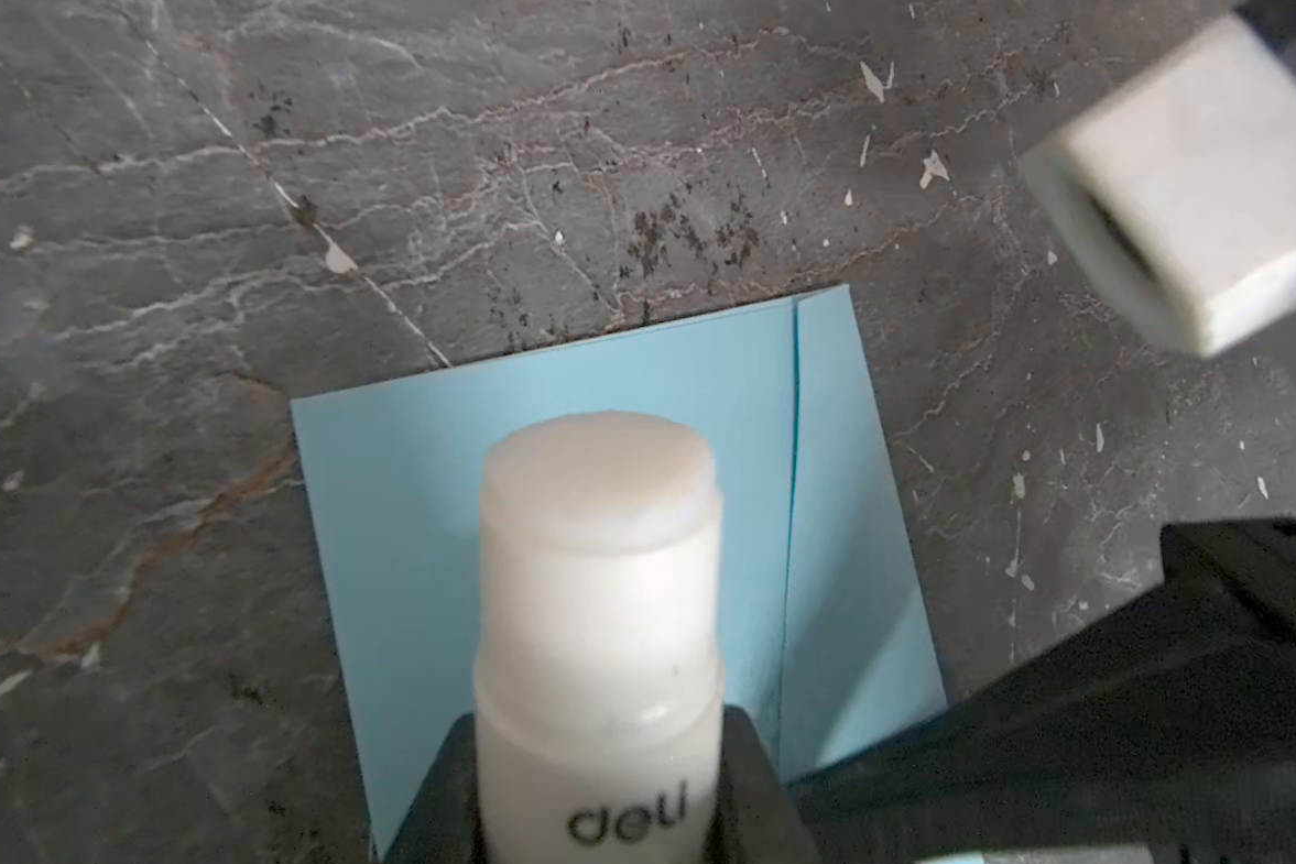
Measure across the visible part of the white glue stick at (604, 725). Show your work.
True span ≈ 2.3 cm
Opposite edges: (477, 725), (720, 725)
Span in the image = 720 - 477 = 243 px
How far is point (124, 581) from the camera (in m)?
0.091
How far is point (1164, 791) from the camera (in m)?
0.086
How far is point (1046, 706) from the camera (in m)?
0.105
